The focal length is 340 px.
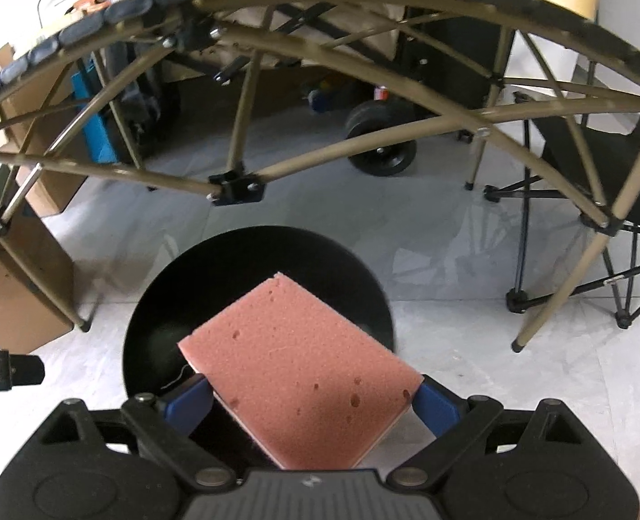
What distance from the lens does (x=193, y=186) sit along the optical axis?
0.937 ft

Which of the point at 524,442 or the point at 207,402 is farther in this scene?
the point at 207,402

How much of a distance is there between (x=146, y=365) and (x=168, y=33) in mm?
266

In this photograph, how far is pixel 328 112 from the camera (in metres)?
1.035

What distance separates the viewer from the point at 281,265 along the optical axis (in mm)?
342

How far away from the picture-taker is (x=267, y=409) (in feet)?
0.381

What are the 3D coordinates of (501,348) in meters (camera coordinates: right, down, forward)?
(0.319, 0.147, 0.510)

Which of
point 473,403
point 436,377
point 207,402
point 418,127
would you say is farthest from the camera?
point 436,377

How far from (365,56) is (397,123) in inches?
6.52

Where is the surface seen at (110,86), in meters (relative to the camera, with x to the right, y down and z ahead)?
(-0.169, -0.149, 0.209)

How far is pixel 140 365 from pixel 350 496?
0.257 metres

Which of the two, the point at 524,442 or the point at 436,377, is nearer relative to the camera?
the point at 524,442

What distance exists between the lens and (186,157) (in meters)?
0.921

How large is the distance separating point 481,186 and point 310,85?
2.226ft

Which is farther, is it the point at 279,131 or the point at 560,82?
the point at 279,131

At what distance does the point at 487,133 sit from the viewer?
21.9 cm

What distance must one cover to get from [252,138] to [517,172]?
0.791m

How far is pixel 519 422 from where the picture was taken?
7.2 centimetres

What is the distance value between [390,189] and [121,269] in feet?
2.125

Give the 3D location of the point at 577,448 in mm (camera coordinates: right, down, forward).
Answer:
(58, 40, 49)

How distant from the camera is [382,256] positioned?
646mm

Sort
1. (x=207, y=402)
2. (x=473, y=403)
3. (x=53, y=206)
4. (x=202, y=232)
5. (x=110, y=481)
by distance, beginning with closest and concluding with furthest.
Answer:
(x=110, y=481)
(x=473, y=403)
(x=207, y=402)
(x=202, y=232)
(x=53, y=206)

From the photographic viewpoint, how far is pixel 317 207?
738 millimetres
